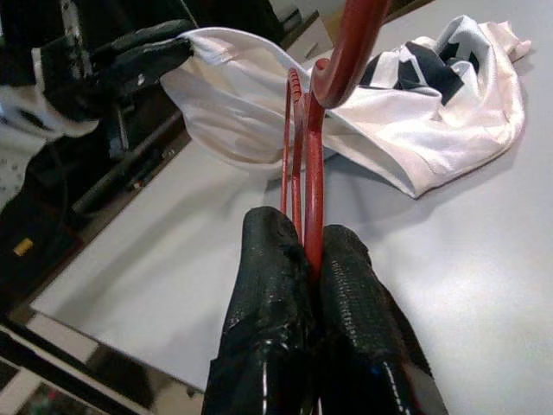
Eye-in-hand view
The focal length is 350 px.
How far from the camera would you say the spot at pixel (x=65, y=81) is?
approx. 25.6 cm
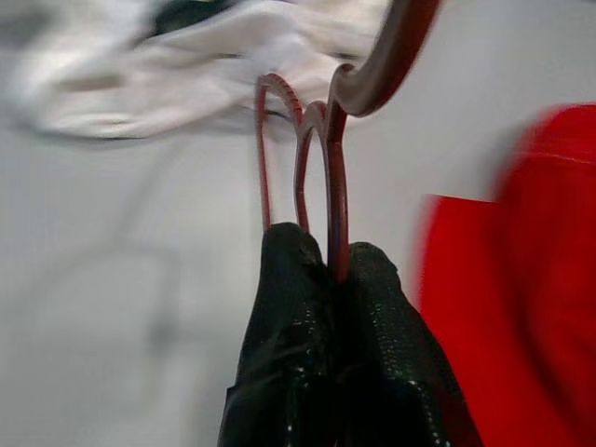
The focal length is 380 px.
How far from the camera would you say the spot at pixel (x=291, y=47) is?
approx. 25.8 cm
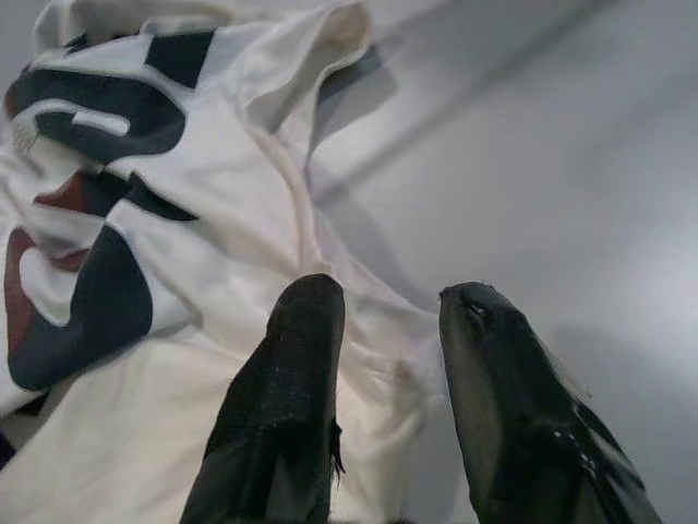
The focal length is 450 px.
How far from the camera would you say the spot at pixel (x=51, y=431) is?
approx. 16.8 cm
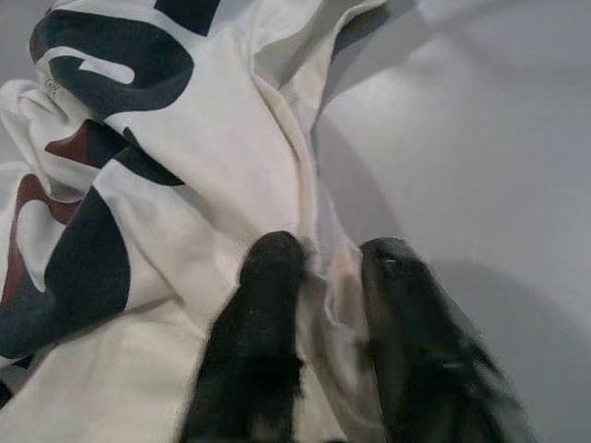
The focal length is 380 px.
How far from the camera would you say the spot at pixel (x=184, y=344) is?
approx. 13.0 cm
